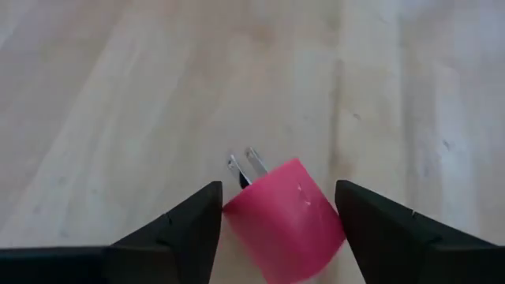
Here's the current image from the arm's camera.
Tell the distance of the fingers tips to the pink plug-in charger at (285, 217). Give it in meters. Distance is 0.017m.
